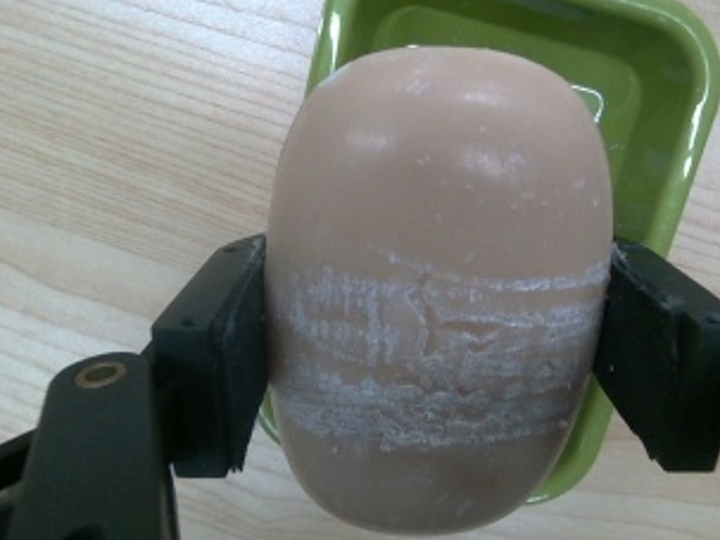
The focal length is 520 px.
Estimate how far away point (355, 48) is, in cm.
12.4
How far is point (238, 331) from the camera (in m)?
0.072
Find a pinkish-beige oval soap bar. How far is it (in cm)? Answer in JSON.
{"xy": [438, 236], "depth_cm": 6.6}
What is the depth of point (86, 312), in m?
0.166
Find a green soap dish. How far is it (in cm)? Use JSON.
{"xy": [604, 32], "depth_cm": 12.8}
